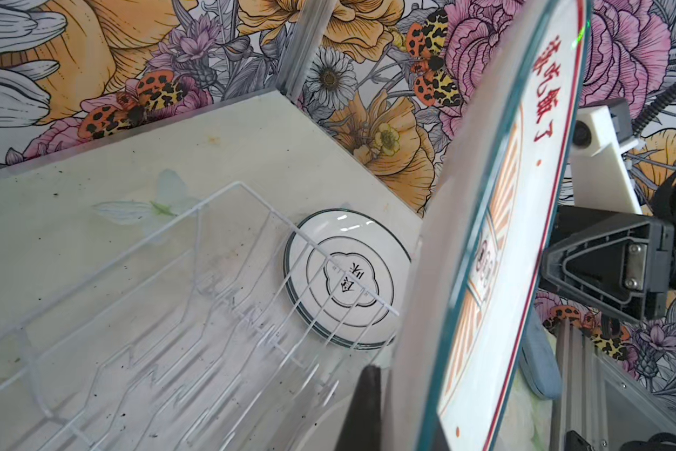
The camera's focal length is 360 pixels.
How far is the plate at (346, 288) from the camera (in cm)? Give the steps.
Physical span: about 18.7 cm
Edges: (333, 342), (355, 211)
Apparent span = sqrt((355 - 333)^2 + (342 - 211)^2) = 133 px
Distance = focal length * physical span / apparent span = 360 * 18.7 / 133 = 50.6 cm
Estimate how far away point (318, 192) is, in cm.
60.4
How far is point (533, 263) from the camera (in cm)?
17.9
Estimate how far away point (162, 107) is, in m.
0.56
